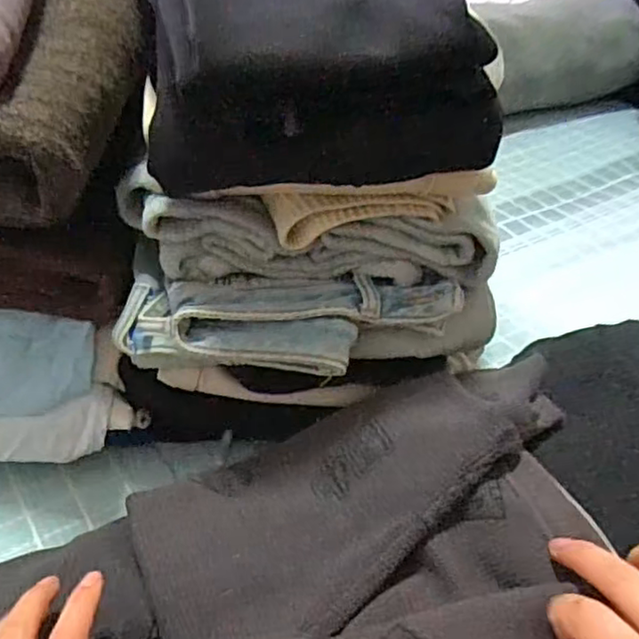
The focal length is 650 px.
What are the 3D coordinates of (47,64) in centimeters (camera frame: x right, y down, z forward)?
(-16.7, -15.7, 38.6)

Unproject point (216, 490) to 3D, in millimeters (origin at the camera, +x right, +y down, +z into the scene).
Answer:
(-73, 120, 455)

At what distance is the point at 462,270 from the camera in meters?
0.486

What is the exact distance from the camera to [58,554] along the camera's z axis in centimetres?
42.9

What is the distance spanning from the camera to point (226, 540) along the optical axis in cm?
41.9

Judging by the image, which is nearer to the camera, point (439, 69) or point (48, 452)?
point (439, 69)

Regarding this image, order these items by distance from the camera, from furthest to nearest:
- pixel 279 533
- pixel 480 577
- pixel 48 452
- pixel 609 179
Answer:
1. pixel 609 179
2. pixel 48 452
3. pixel 279 533
4. pixel 480 577

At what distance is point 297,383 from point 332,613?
0.178 m

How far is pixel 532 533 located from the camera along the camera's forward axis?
14.80 inches

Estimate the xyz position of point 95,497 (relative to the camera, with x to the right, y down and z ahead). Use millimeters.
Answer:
(-171, 136, 489)

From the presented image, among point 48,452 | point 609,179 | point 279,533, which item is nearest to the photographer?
point 279,533

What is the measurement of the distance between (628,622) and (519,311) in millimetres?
441

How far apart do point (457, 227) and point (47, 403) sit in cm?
32.2

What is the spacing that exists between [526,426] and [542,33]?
35.13 inches

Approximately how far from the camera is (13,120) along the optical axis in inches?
13.90

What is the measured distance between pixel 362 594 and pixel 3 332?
0.310 m

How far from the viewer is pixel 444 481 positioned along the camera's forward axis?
0.392m

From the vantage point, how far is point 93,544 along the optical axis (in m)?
0.427

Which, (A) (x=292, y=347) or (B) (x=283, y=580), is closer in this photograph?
(B) (x=283, y=580)

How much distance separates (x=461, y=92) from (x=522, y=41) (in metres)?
0.790

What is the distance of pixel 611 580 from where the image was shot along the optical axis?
32.1cm

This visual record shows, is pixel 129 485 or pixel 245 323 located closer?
pixel 245 323

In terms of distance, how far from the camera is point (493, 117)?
40.5 cm
